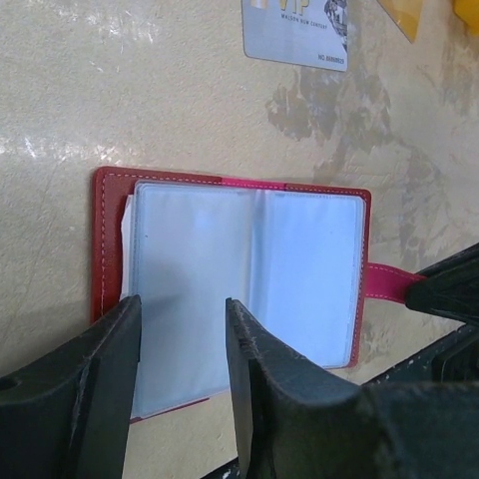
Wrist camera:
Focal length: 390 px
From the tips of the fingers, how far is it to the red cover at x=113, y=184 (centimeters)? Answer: 5.3cm
